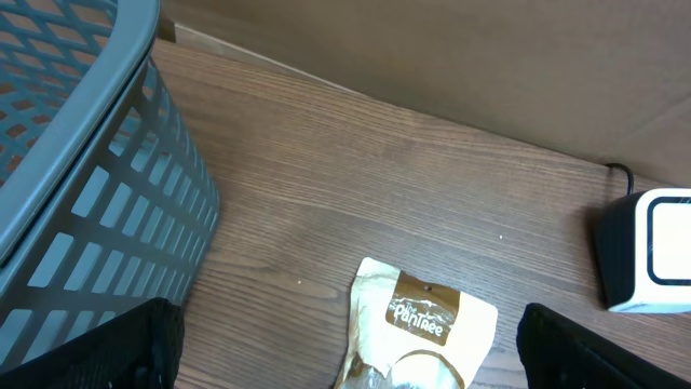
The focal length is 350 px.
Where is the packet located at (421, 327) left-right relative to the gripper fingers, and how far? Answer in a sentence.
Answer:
Lining my fingers up with the packet located at (421, 327) takes a sideways move of 7.7 cm right.
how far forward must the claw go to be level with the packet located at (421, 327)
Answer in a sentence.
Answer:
The remaining forward travel before the fingers are even with the packet located at (421, 327) is 19.3 cm.
